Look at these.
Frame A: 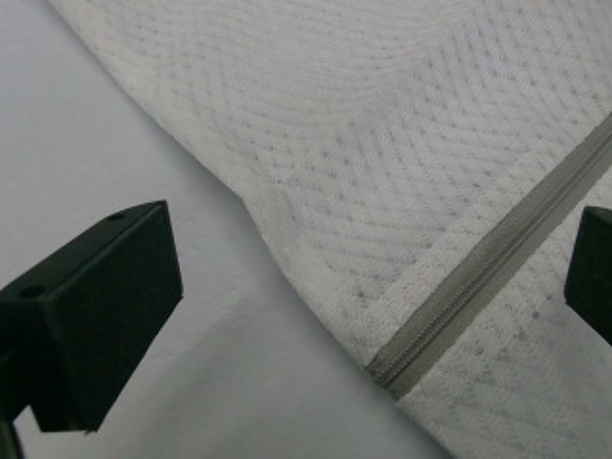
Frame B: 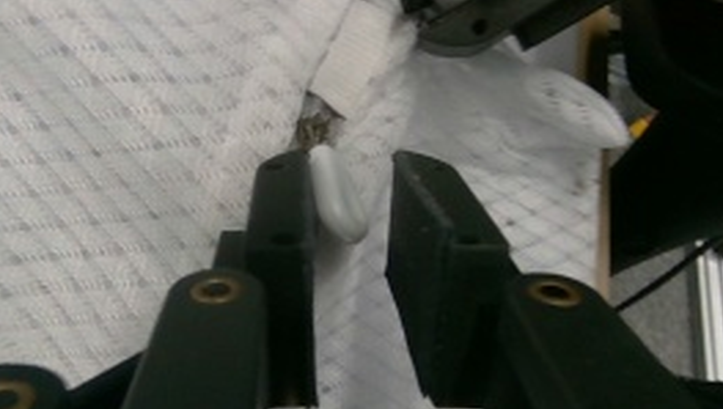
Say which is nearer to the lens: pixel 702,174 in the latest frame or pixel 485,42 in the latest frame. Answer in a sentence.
Looking at pixel 702,174 in the latest frame and pixel 485,42 in the latest frame, the camera sits closer to pixel 485,42 in the latest frame.
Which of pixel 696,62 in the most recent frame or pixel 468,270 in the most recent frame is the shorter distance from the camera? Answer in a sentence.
The nearer to the camera, of pixel 696,62 in the most recent frame and pixel 468,270 in the most recent frame, is pixel 468,270 in the most recent frame.
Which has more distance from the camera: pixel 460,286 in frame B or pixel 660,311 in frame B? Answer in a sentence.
Given pixel 660,311 in frame B and pixel 460,286 in frame B, the farther one from the lens is pixel 660,311 in frame B.
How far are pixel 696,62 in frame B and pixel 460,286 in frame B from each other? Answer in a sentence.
The distance from pixel 696,62 in frame B to pixel 460,286 in frame B is 187 millimeters.
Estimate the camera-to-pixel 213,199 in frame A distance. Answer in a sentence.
The camera sees pixel 213,199 in frame A at a depth of 146 millimeters.
